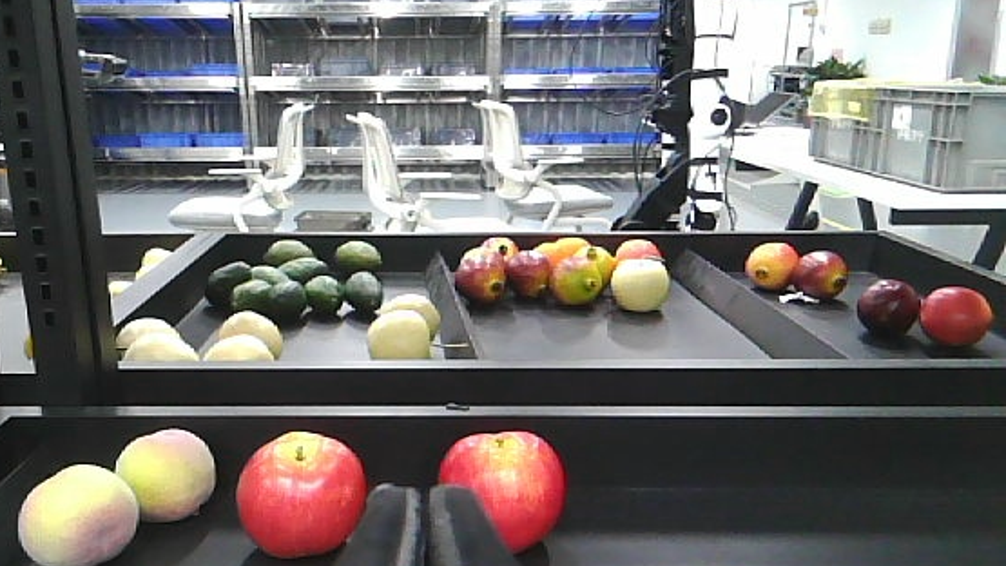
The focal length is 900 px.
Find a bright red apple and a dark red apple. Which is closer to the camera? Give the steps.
Bright red apple: pixel (822, 271), depth ≈ 134.9 cm
Dark red apple: pixel (887, 307), depth ≈ 117.7 cm
Compare the depths: 117.7 < 134.9
Answer: dark red apple
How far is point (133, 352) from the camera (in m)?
0.939
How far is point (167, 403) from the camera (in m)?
0.904
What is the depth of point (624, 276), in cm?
132.1
